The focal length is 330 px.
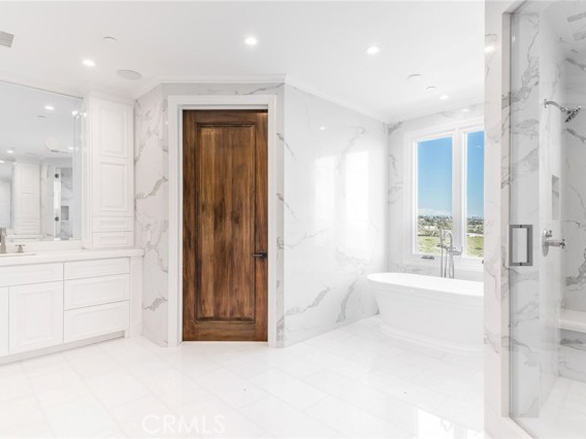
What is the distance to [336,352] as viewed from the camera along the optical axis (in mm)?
3038

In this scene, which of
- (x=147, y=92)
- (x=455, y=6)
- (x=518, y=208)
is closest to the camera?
(x=518, y=208)

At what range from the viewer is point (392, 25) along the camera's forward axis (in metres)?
2.34

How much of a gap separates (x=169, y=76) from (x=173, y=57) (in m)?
0.36

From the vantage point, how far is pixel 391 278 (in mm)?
3869

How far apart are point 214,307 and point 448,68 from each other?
10.3ft

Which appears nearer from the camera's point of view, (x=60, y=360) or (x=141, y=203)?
(x=60, y=360)

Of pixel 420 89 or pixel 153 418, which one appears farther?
pixel 420 89

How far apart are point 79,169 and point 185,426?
270 centimetres

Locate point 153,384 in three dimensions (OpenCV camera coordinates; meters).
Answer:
(-1.02, 1.21, 2.38)

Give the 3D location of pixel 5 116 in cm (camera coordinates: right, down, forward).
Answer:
(-275, -98, 308)

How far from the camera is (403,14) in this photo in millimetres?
2232

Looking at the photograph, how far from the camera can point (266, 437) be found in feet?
6.02

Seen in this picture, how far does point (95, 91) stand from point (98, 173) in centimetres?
82

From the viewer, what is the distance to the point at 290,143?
10.5 ft

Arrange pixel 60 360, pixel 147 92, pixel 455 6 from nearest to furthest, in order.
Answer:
pixel 455 6 < pixel 60 360 < pixel 147 92

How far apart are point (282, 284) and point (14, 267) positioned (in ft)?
7.47

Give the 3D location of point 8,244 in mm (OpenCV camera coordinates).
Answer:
(-2635, 234, 2987)

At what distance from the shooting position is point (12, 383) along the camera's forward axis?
2367 mm

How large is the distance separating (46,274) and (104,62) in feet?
6.29

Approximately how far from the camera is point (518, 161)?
5.75 feet

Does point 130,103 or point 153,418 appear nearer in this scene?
point 153,418

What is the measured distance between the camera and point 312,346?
3.18 meters
